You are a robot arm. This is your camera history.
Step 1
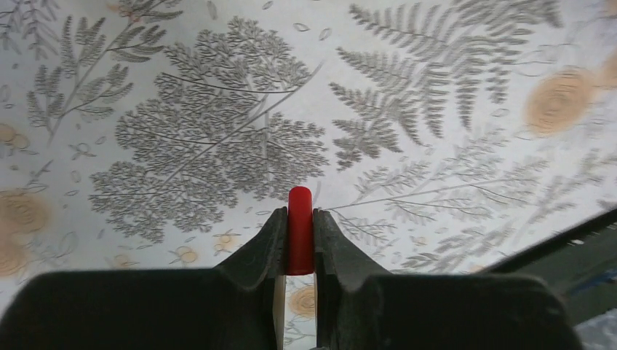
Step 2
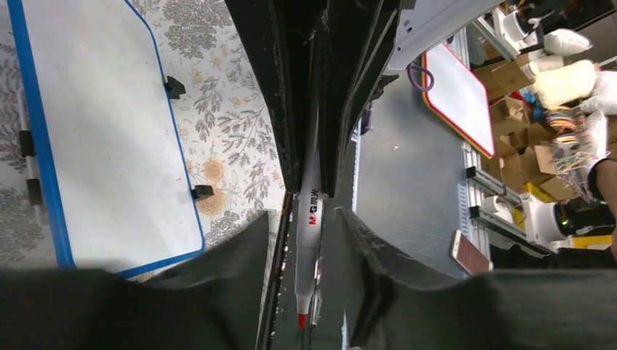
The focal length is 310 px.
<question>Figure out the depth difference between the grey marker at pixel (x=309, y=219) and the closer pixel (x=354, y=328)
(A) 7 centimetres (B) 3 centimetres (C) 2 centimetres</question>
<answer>(B)</answer>
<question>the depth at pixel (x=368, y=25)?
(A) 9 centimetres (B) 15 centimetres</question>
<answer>(A)</answer>
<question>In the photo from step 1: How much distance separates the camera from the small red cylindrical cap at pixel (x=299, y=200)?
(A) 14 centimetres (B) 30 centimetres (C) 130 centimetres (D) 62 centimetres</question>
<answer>(A)</answer>
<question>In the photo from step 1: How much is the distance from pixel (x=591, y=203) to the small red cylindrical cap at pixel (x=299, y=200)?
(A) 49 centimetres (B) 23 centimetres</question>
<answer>(B)</answer>
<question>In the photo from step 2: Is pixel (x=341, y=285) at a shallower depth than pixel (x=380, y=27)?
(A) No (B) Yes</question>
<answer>(A)</answer>
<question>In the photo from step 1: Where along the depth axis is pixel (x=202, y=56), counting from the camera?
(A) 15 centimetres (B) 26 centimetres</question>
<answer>(A)</answer>
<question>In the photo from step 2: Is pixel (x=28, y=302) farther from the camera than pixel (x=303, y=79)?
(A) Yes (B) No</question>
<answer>(B)</answer>
